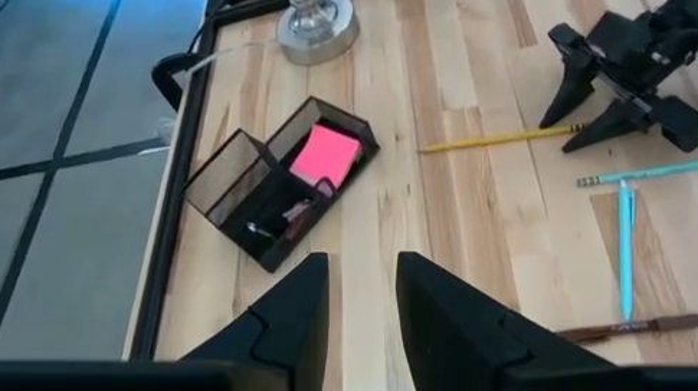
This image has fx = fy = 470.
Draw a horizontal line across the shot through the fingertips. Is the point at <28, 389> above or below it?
below
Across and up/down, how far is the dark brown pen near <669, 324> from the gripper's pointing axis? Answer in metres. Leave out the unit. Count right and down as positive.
[0.287, 0.184]
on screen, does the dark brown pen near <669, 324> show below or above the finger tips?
below
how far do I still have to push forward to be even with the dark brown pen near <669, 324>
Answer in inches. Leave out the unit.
9.4
